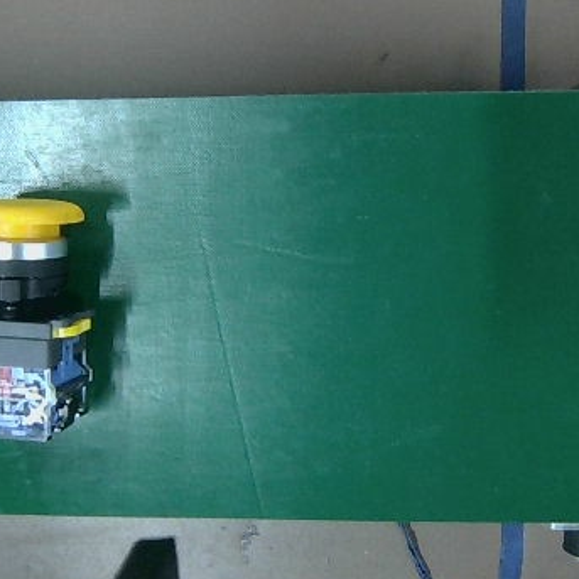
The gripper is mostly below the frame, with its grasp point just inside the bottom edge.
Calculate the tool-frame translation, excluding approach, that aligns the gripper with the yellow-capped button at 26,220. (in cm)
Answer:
It's 12.2 cm to the left and 6.3 cm up in the gripper's frame.
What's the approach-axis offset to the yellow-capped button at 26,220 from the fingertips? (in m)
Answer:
0.109 m from the fingertips.
